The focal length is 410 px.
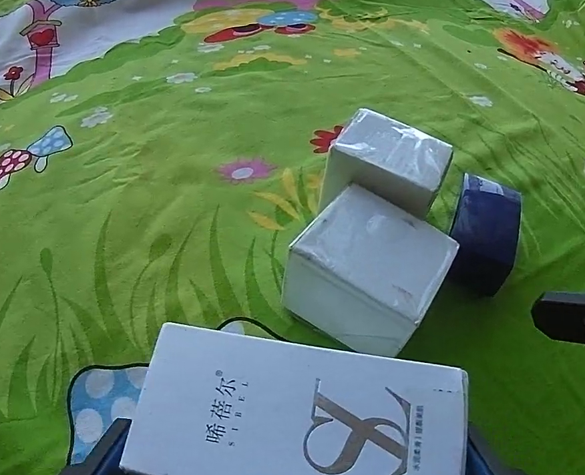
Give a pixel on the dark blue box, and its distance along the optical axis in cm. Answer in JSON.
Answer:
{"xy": [487, 231], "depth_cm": 15.0}

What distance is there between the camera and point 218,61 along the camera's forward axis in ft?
0.92

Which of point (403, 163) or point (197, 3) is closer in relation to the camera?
point (403, 163)

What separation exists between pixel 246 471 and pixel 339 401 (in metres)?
0.03

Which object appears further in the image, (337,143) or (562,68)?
(562,68)

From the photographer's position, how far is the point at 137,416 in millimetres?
89

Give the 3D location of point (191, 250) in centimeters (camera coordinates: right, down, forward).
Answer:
(-4.1, 0.5, 16.6)

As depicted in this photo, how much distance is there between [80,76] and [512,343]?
1.089 feet

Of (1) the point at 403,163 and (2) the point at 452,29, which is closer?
(1) the point at 403,163

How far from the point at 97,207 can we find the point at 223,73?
13.8cm

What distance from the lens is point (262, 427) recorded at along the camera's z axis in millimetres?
88

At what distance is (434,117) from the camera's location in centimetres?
24.4

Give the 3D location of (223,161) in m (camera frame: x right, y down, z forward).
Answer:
(-0.034, -0.039, 0.203)

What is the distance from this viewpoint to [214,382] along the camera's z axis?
96mm

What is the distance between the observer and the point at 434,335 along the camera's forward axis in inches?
5.76

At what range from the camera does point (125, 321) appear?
0.471ft

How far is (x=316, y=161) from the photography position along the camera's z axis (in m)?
0.20

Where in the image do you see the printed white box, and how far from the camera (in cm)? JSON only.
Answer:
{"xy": [300, 435], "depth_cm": 8.7}
